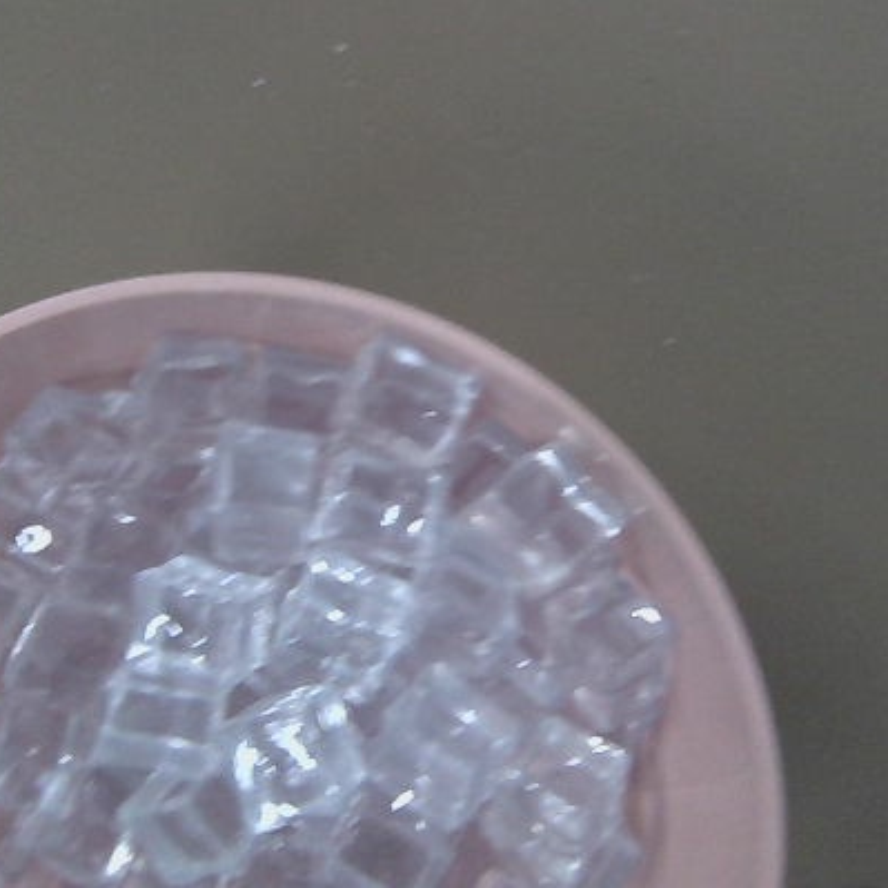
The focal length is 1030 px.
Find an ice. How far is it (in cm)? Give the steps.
Pixel: (406, 408)
Edge pixels: (350, 380), (462, 425)
Apparent span = √((462 - 350)² + (425 - 380)²) = 121 px
Actual span ≈ 2.4 cm
Distance from the camera = focal length · actual span / apparent span = 1030 · 2.4 / 121 = 20.4 cm
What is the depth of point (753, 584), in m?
0.285
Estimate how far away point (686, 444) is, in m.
0.285
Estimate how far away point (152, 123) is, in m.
0.287
